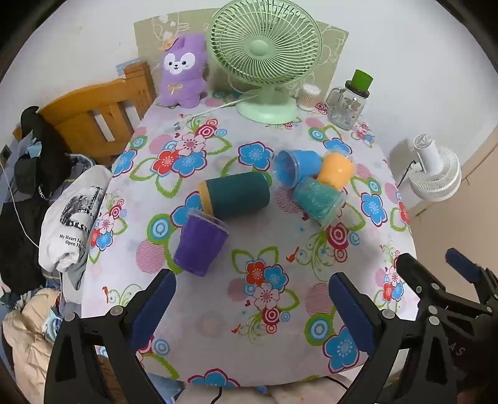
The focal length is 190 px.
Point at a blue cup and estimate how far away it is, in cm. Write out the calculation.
Pixel: (286, 163)
Edge pixels: (273, 168), (320, 169)
Size in pixels = √((320 − 273)² + (169 − 168)²) = 47 px
Actual size ≈ 9.2 cm
Depth = focal length × actual size ÷ size in pixels = 190 × 9.2 ÷ 47 = 37.2 cm
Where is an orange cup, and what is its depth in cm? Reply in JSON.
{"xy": [336, 173], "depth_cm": 32.4}
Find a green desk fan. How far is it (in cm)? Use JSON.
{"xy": [251, 53], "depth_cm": 25.1}
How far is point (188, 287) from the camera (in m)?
0.273
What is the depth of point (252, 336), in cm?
24.9
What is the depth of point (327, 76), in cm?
44.3
